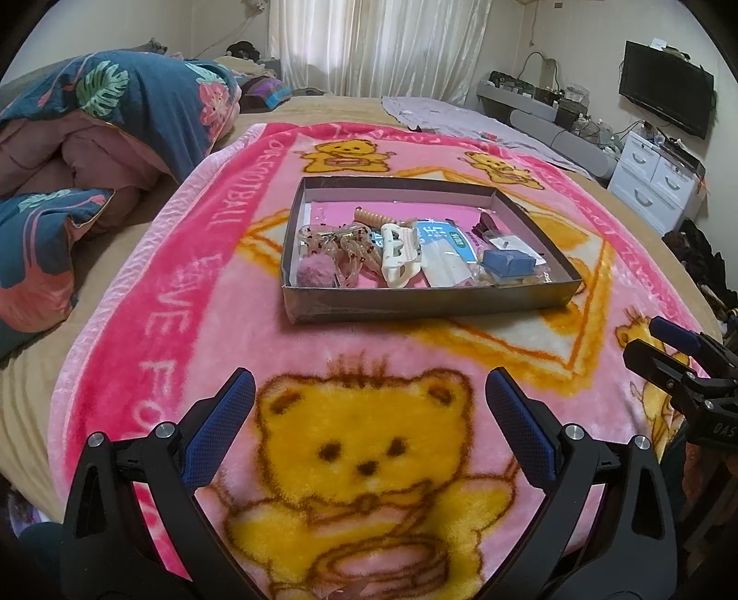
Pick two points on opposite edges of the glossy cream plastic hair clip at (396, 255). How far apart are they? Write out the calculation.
Physical size ≈ 3.4 cm
Opposite edges: (382, 256), (420, 254)
Apparent size = √((420 - 382)² + (256 - 254)²) = 38 px
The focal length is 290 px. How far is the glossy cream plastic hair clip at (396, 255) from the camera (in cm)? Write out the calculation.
Distance = focal length × physical size / apparent size = 290 × 3.4 / 38 = 25.9 cm
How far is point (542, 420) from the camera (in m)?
0.070
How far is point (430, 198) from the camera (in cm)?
40.4
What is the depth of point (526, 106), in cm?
175.3
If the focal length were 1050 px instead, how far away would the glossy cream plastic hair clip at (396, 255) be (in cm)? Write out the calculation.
Distance = focal length × physical size / apparent size = 1050 × 3.4 / 38 = 93.9 cm
